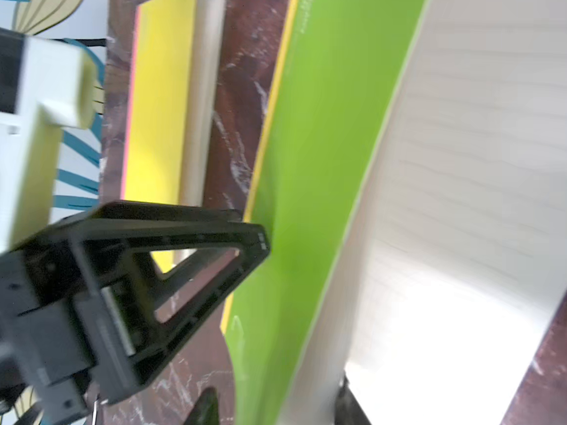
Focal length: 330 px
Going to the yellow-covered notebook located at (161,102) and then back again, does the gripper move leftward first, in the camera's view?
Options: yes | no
yes

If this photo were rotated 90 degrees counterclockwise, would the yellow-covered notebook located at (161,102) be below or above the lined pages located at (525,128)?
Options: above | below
below

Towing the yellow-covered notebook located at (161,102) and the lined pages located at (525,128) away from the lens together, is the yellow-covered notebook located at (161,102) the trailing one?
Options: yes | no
no

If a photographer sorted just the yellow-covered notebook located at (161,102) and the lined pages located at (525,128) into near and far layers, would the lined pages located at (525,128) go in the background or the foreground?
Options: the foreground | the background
the foreground

